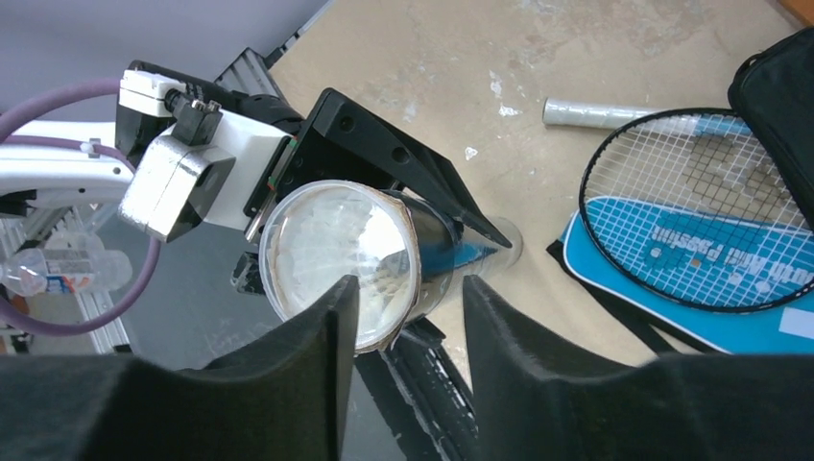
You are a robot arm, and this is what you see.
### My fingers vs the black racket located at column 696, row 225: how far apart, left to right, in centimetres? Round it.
30 centimetres right

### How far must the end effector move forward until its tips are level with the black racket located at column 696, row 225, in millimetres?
201 millimetres

